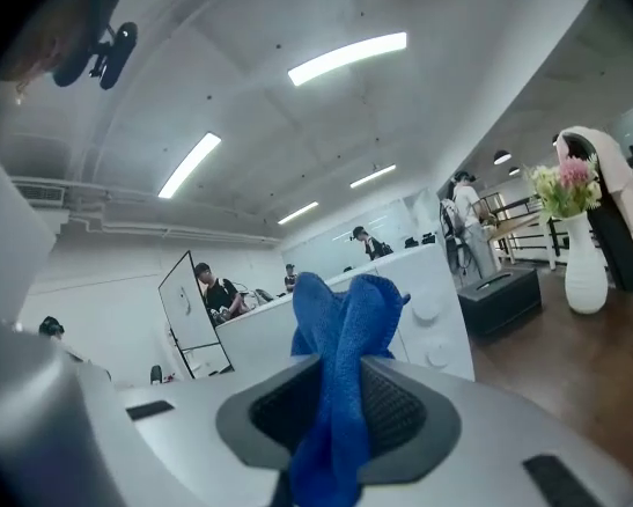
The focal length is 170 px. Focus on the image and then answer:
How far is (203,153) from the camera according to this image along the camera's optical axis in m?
1.78

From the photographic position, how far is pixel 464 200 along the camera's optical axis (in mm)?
1476

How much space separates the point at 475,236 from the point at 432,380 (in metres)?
2.18

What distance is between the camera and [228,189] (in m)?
3.90

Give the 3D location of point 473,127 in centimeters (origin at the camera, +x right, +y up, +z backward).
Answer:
(260.2, 228.4, -195.1)

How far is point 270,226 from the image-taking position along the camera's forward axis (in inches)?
230.53

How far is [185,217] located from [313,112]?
3.16 meters

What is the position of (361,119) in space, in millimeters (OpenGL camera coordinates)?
(862, 2849, -3149)

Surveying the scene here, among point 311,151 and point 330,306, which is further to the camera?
point 311,151

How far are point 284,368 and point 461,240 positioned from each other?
2.28 metres

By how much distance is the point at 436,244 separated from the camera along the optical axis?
200 mm

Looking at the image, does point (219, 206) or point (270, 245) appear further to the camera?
point (270, 245)

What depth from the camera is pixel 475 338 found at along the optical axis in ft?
0.91

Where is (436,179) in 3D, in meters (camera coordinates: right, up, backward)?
(3.311, 2.162, -4.065)

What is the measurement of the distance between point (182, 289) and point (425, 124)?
5.53 m

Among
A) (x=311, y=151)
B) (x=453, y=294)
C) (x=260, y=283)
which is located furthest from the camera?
(x=260, y=283)

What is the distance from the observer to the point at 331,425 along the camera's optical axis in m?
0.08

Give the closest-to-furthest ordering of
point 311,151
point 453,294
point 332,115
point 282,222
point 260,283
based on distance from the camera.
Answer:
point 453,294, point 332,115, point 311,151, point 260,283, point 282,222

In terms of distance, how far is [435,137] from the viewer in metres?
3.15

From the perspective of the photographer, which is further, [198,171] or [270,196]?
[270,196]

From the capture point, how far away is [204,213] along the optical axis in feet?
12.06

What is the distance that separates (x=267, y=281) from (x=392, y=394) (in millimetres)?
5256

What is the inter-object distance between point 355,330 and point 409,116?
491.0 cm
